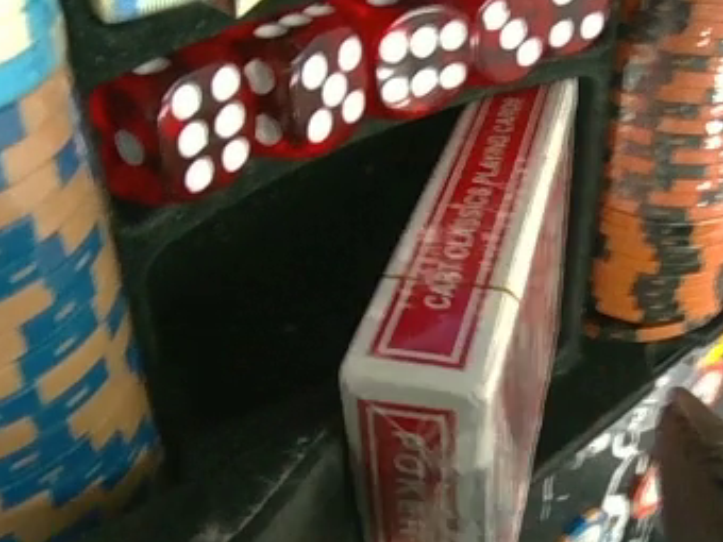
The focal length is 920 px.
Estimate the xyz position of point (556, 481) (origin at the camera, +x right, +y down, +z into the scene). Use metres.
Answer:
(0.068, 0.073, 0.310)

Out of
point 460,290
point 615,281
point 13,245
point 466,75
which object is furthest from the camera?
point 615,281

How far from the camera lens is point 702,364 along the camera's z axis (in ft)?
1.150

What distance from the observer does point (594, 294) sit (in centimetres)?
20.3

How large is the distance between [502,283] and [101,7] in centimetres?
5.6

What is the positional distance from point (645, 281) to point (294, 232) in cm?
8.0

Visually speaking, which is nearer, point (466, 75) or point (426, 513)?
point (426, 513)

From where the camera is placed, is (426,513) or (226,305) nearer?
(426,513)

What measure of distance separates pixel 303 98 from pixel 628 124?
0.260ft

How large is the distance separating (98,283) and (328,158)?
67mm

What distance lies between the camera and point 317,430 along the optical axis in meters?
0.119

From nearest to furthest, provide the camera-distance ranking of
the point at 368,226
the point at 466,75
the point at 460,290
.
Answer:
the point at 460,290 < the point at 466,75 < the point at 368,226

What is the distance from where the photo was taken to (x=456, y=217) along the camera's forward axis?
0.431ft

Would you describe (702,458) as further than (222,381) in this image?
No

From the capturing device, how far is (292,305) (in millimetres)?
167

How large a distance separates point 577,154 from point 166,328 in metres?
0.089

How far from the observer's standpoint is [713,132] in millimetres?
172

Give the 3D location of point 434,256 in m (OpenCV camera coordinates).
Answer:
(0.010, -0.002, 0.125)

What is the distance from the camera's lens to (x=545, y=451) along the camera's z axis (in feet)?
0.638

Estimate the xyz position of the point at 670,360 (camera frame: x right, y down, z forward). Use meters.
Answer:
(0.076, 0.022, 0.217)

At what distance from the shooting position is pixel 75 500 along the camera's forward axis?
0.342 ft

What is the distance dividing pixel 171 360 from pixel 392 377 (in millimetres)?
43

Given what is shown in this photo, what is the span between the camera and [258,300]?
16.0 centimetres
